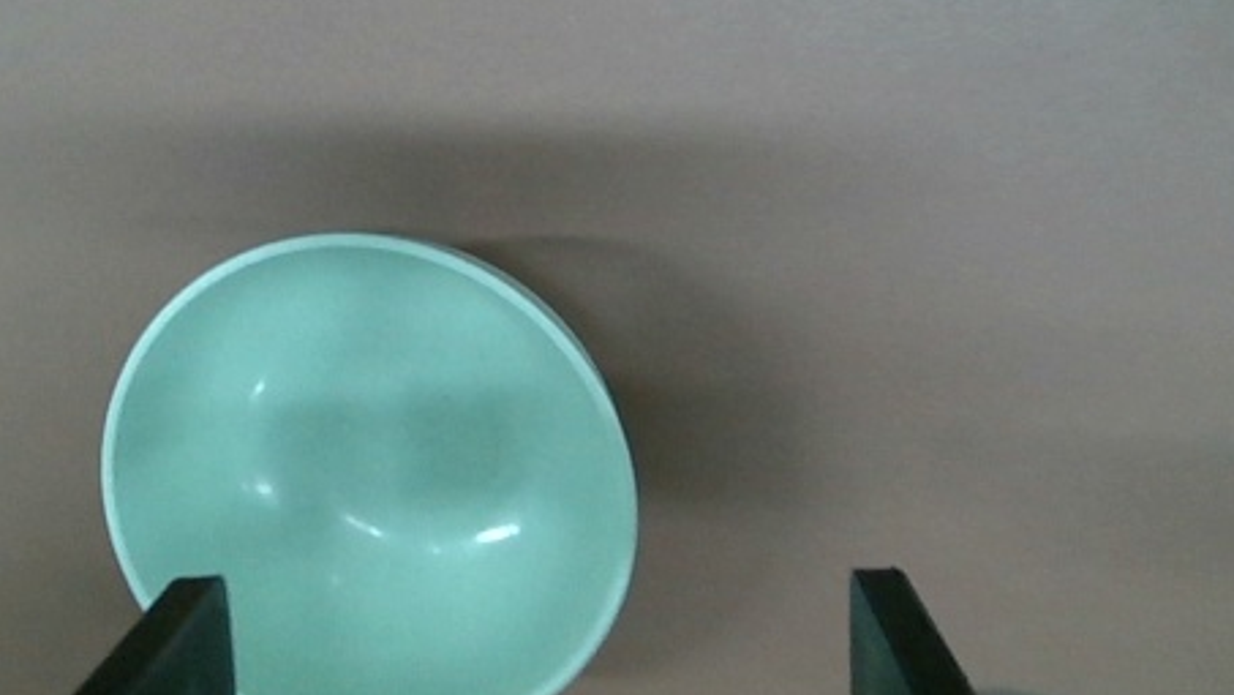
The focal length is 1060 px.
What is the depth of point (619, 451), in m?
0.262
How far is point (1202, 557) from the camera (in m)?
0.288
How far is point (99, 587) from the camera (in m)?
0.328
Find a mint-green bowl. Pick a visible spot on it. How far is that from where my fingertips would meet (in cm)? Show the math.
Where the fingertips would meet: pixel (544, 587), depth ≈ 16.4 cm
Mint-green bowl: pixel (355, 429), depth ≈ 30.7 cm
Ahead = object depth − fingertip depth = 30.7 − 16.4 = 14.3 cm
Right of the fingertips ≈ -6.5 cm
Down from the fingertips ≈ 0.6 cm
Distance = √(ahead² + right² + down²) = √(14.3² + (-6.5)² + 0.6²) = 15.7 cm
